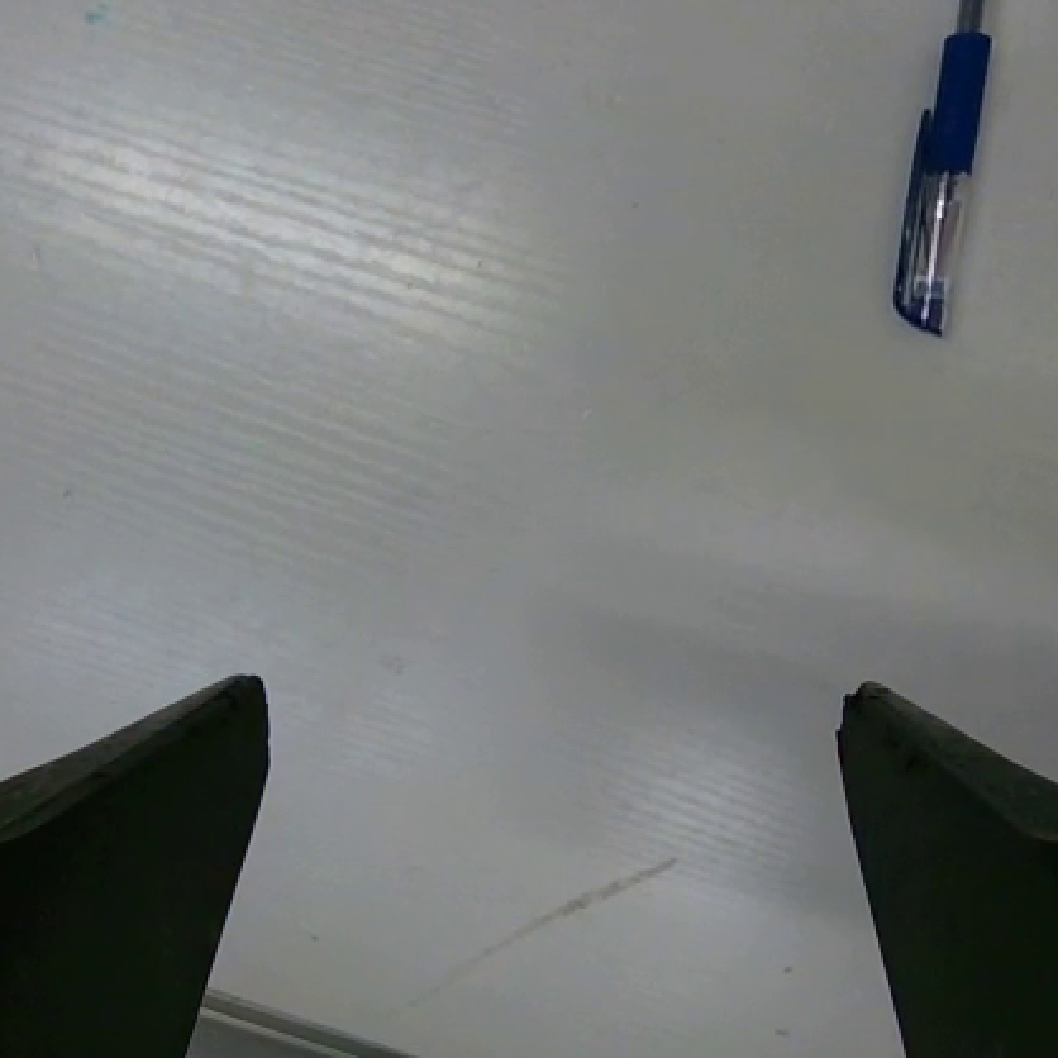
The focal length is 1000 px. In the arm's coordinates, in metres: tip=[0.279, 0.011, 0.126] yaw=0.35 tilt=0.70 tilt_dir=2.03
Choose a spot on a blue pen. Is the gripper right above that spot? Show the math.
Blue pen: at (947, 137)
Going straight down, the gripper lands at: (609, 571)
Error right in the image: about 0.078 m
Error up in the image: about 0.103 m
Image right, in the arm's axes = (cos(yaw), sin(yaw)) = (cos(0.35), sin(0.35)) = (0.939, 0.343)
Image up, in the arm's axes = (-sin(yaw), cos(yaw)) = (-0.343, 0.939)
Move = error right * image right + error up * image up = 0.078 * (0.939, 0.343) + 0.103 * (-0.343, 0.939) = (0.038, 0.123) m
New position = tip + move = (0.279, 0.011) + (0.038, 0.123) = (0.317, 0.134) m
Length of the move = sqrt(0.038^2 + 0.123^2) = 0.129 m
Lined up (within 0.02 m)? 0.129 >= 0.02, so no
